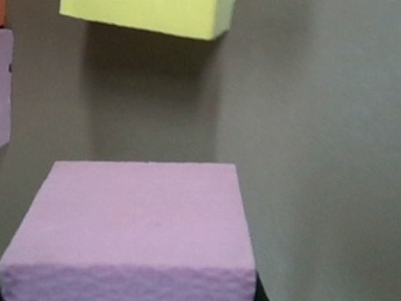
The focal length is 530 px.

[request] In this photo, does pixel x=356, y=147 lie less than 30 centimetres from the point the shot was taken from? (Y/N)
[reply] Y
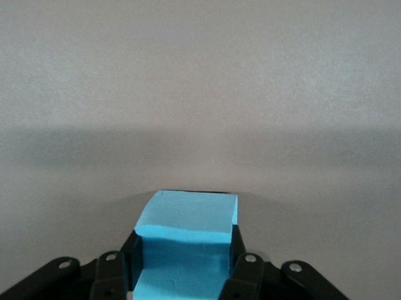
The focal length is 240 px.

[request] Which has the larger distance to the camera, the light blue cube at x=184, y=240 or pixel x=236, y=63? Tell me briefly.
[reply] That would be pixel x=236, y=63.
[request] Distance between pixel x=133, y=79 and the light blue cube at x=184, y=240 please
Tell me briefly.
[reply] I get 11.9 centimetres.
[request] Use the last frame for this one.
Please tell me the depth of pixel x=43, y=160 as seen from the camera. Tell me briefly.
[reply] Close to 18.8 centimetres.
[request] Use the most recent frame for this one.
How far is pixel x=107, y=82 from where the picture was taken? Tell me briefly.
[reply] Looks like 17.9 centimetres.
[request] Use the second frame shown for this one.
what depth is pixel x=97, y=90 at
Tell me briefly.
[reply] About 18.0 centimetres.
